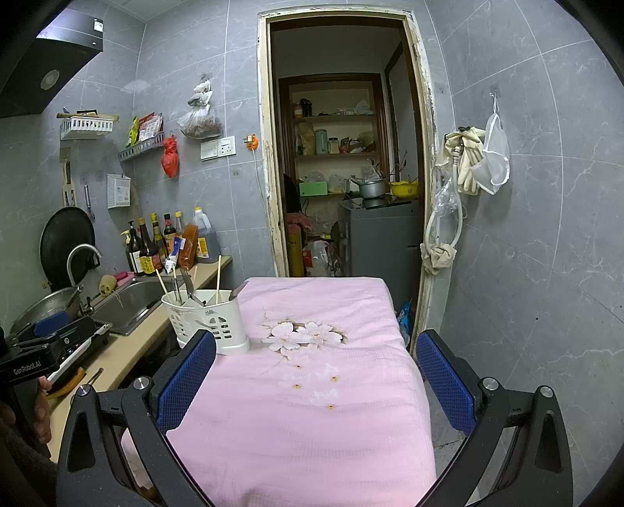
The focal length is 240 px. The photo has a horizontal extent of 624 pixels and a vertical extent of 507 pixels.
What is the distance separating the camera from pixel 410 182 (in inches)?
53.65

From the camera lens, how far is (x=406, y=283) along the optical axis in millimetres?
1505

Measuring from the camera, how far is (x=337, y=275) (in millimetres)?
2058

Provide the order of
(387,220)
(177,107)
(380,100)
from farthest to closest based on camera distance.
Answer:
(380,100) → (387,220) → (177,107)

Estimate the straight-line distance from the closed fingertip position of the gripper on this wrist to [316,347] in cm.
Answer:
36.1

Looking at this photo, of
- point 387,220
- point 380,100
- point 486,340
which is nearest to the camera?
point 486,340

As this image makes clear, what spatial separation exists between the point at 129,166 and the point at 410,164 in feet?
5.909

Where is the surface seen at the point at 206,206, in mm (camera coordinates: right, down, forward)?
(-488, -258, 1000)

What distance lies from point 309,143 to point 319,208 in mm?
637

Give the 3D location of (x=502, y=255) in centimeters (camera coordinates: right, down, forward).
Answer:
(63.4, -2.7, 62.2)

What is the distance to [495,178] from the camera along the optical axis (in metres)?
0.539

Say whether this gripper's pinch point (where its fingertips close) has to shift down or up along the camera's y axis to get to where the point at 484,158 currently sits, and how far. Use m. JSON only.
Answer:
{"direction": "up", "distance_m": 0.369}

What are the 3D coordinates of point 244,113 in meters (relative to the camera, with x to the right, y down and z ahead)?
(-0.294, -0.639, 0.849)

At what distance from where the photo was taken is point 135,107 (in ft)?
2.634

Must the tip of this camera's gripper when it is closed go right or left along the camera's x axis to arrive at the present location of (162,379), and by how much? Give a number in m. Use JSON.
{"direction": "left", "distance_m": 0.057}

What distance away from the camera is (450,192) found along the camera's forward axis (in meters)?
0.778

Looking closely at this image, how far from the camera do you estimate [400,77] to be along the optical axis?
1.321m

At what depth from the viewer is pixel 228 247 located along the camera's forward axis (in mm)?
1064

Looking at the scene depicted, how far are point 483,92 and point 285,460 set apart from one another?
43.61 inches

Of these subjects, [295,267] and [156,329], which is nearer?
[156,329]

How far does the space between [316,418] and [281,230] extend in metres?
0.862

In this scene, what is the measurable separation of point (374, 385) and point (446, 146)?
2.845 feet

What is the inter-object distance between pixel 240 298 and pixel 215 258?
413mm

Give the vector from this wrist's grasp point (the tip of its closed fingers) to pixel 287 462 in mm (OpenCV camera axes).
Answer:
(-35, 225, 104)

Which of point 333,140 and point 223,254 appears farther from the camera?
point 333,140

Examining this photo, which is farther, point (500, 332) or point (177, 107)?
point (177, 107)

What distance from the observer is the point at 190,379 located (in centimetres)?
8.0
